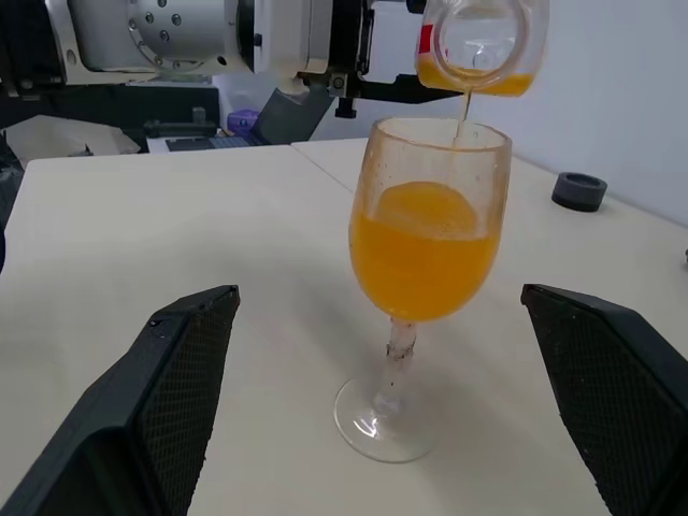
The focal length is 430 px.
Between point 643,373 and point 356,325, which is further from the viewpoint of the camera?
point 356,325

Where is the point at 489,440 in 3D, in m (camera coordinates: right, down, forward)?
(0.087, 0.105, 0.244)

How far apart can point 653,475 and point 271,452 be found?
199 mm

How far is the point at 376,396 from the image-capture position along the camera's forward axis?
25.2 centimetres

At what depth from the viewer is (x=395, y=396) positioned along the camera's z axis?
9.34 inches

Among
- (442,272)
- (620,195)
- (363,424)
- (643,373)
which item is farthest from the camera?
(620,195)

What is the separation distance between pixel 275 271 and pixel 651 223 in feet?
1.604

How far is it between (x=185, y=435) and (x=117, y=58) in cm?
22.8

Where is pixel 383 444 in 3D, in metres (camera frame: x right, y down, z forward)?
(0.024, 0.104, 0.236)

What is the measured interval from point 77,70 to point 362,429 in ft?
0.828

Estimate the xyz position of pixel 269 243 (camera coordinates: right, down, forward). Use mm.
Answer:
(-69, -14, 417)

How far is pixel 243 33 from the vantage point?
0.220 metres

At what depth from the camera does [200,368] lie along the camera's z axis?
7.7 cm

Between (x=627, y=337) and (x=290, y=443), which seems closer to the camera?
(x=627, y=337)

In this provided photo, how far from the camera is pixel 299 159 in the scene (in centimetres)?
65.7

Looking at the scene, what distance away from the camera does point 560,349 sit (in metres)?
0.087

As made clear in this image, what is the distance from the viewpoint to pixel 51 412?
0.237 meters

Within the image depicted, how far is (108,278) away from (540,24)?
1.123 feet

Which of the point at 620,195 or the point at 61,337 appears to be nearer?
the point at 61,337

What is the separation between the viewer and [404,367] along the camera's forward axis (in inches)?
8.62

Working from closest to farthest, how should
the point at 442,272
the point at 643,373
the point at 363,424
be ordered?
1. the point at 643,373
2. the point at 442,272
3. the point at 363,424

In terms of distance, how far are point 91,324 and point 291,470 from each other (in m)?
0.182

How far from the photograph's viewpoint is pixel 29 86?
0.221m
